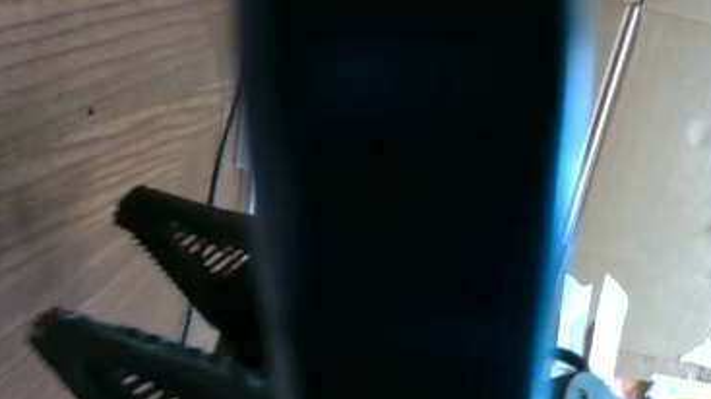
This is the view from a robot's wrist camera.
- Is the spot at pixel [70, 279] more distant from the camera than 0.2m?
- yes
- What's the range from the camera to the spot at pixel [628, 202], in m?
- 0.977m
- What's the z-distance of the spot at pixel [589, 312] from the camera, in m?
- 1.047m
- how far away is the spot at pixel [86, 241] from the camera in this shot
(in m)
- 0.319m
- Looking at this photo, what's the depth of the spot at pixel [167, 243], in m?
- 0.262m
